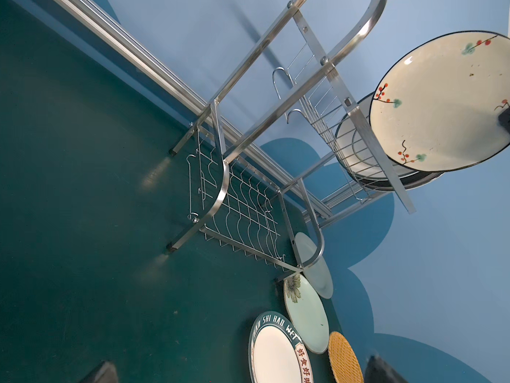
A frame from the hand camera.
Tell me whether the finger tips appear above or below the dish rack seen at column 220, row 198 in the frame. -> below
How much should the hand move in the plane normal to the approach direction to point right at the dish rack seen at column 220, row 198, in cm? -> left by 2.9 / down by 3.9
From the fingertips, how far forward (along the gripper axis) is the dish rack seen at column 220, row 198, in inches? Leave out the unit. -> 10.4
